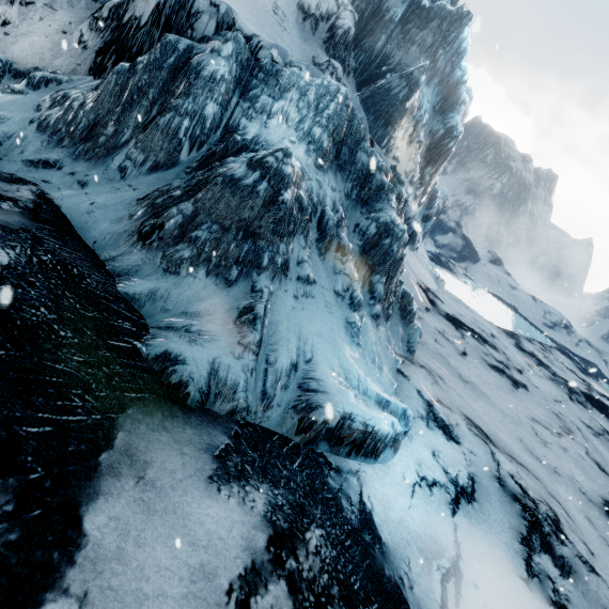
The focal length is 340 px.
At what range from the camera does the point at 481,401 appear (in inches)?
464

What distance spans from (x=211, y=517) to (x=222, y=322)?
2996mm

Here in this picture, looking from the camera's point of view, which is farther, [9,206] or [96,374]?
[9,206]

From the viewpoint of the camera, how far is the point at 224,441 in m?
4.55

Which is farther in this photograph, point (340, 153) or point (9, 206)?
point (340, 153)

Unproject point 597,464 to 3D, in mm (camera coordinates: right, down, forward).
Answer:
(10503, 5698, 12795)

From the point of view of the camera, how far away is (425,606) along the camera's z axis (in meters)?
4.82

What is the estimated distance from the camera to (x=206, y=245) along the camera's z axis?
243 inches

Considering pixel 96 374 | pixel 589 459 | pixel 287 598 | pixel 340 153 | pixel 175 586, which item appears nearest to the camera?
pixel 175 586

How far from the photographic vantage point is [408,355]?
35.1ft

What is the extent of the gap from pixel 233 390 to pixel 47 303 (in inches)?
103

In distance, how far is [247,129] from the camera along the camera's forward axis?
26.0 feet

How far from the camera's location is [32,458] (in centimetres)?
295

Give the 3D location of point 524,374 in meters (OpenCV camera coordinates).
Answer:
(10.87, 3.43, 17.40)

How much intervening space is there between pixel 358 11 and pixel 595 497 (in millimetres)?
25500

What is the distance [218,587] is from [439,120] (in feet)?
91.0

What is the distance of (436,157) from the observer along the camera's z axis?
23.9 m

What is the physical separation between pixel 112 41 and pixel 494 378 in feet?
55.5

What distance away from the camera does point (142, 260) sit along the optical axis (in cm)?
600

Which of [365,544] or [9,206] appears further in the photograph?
[9,206]

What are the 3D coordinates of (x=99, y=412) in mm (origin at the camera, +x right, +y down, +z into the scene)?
(-2189, 1152, 3649)

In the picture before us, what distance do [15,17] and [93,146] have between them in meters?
4.37

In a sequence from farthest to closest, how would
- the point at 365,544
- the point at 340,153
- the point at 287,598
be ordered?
the point at 340,153
the point at 365,544
the point at 287,598
